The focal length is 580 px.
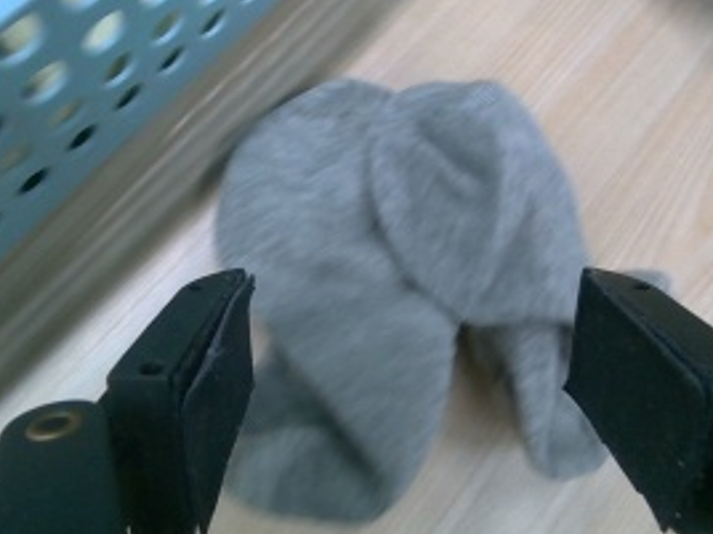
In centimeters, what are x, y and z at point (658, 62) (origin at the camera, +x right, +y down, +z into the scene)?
(10.8, -7.3, 20.6)

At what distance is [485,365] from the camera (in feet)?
0.547

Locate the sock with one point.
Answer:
(405, 261)

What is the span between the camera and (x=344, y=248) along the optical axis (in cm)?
14.9

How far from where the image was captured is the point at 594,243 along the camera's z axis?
0.189 meters

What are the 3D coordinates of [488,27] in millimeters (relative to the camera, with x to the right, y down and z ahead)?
(44, -80, 194)

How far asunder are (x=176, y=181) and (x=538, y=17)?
5.28 inches

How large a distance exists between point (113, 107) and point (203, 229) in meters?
0.040

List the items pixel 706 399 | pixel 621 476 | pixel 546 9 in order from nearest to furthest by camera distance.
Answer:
pixel 706 399
pixel 621 476
pixel 546 9

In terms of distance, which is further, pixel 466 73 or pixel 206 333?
pixel 466 73

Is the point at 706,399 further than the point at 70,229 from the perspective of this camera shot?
No

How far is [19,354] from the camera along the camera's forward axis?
14.9 cm

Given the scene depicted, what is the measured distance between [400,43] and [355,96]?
0.105ft

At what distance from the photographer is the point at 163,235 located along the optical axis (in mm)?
161

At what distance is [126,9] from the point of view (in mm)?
113

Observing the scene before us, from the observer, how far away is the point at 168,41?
0.138 meters

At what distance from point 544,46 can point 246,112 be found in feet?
0.343

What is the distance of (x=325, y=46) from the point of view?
7.10 inches
